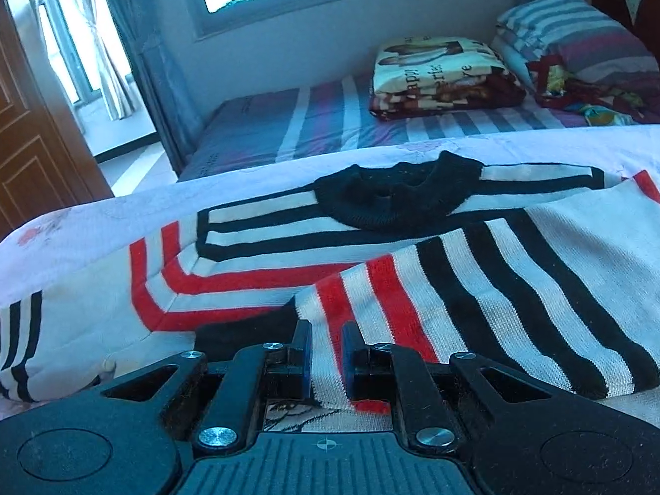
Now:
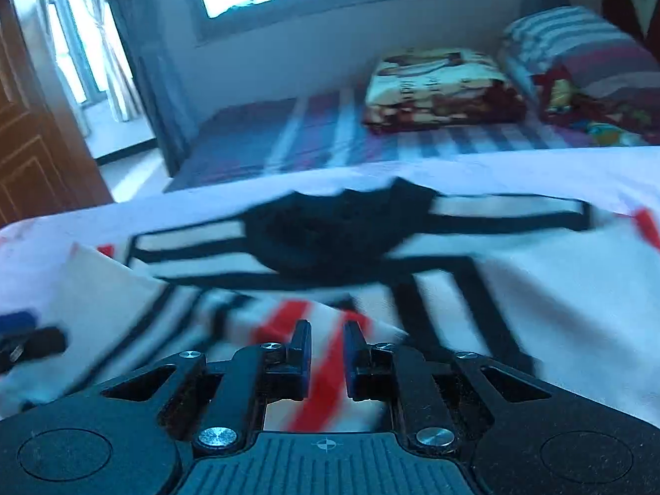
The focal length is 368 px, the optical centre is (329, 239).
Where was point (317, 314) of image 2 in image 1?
[411, 255]
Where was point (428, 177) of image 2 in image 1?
[468, 152]
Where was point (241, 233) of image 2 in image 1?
[315, 201]
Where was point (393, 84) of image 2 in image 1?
[398, 73]
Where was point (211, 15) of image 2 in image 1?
[211, 10]
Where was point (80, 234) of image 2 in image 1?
[130, 217]
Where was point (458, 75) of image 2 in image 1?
[459, 63]
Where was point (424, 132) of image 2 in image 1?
[429, 117]
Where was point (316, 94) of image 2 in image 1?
[317, 84]
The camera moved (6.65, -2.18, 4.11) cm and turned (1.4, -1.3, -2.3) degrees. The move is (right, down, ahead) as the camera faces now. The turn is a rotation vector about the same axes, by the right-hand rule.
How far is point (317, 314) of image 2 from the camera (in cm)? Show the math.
Match in image 1: (411, 255)
Lens distortion: small
Corrected for the turn = (411, 255) rotated by (-1.4, 1.3, 2.3) degrees = (419, 268)
Parallax in x = 419 - 317 = 102 px
Pixels from centre = 419 - 329 = 90 px
Depth = (focal length × move right - pixels from centre × move ahead) / parallax = (368 × 6.65 - 90 × 4.11) / 102 = (2447.2 - 369.9) / 102 = 2077.3 / 102 = 20.4 cm
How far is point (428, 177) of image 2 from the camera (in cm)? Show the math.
Match in image 1: (468, 152)
Lens distortion: too large to triangulate
Depth by eye ≈ 30.4 cm
